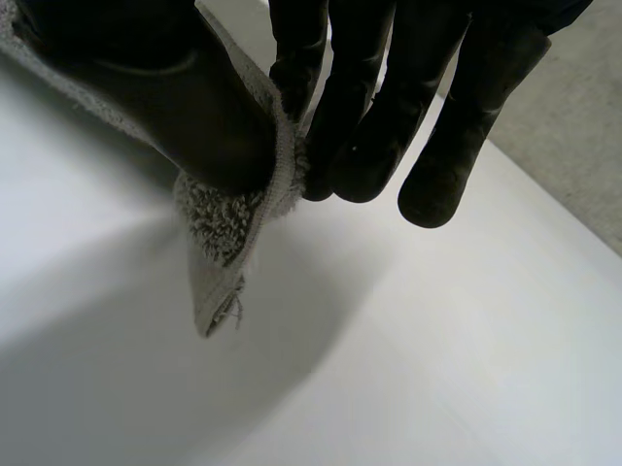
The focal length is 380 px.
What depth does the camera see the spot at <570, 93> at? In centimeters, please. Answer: 54.9
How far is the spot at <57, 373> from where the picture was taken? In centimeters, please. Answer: 12.6
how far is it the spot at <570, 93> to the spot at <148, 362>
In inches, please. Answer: 25.5
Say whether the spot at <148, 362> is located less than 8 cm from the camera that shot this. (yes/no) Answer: no
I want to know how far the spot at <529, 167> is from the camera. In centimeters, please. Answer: 60.6
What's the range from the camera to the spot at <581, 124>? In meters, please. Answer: 0.553
